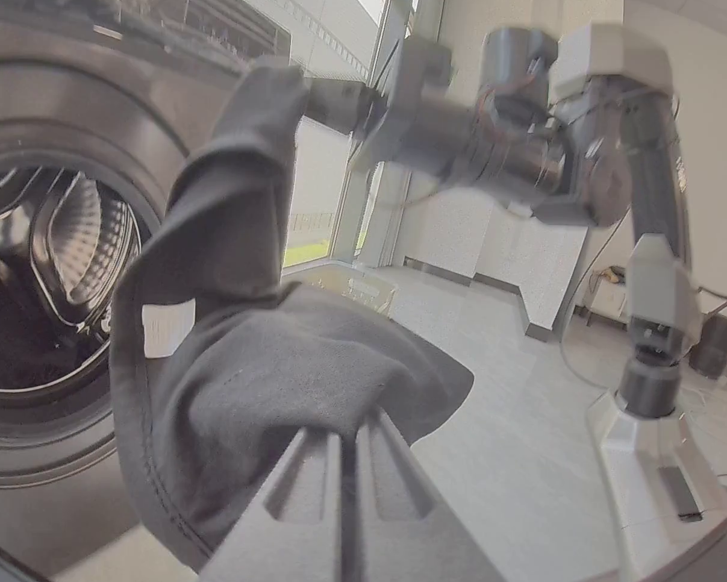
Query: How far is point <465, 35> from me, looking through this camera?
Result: Looks like 1.98 m.
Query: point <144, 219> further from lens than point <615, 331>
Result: no
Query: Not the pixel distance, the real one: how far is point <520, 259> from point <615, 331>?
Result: Best guess: 1.06 m.
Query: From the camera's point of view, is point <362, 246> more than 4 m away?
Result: no
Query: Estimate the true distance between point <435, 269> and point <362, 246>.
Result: About 0.70 m.
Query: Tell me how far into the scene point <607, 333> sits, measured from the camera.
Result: Roughly 2.21 m from the viewpoint.
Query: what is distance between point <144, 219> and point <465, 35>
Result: approx 2.83 m
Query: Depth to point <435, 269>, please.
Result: 2.64 m or so.
